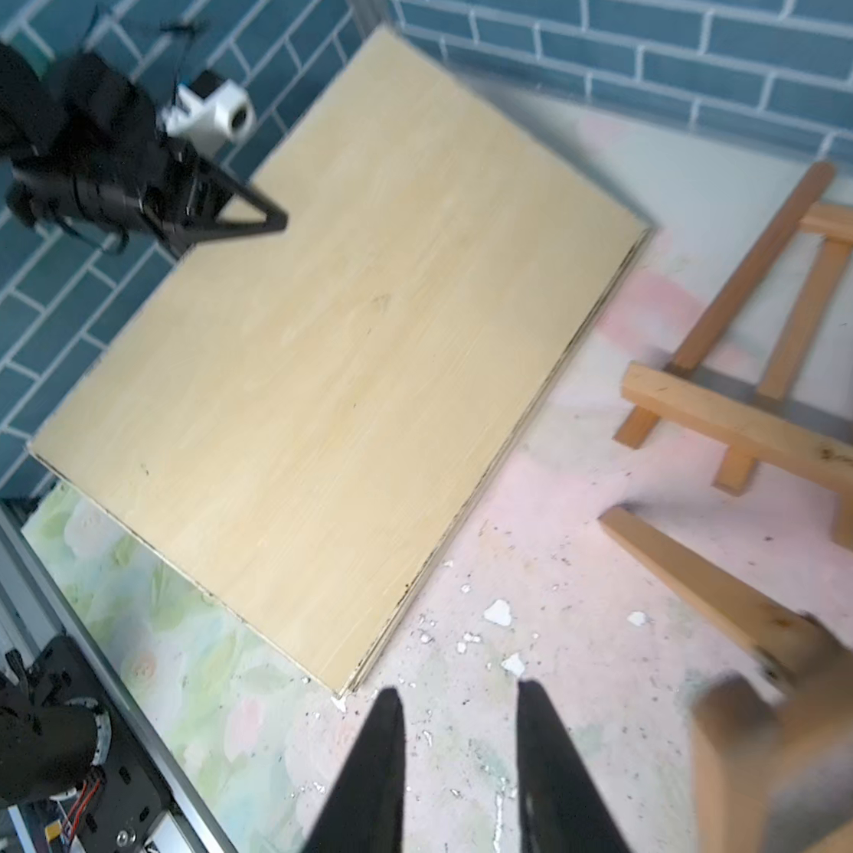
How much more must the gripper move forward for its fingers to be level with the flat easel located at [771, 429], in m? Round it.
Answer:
Approx. 0.25 m.
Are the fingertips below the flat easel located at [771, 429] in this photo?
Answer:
Yes.
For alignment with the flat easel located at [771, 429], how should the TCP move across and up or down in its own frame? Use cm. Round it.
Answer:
22 cm right, 8 cm down.
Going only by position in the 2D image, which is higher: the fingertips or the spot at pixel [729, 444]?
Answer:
The spot at pixel [729, 444].
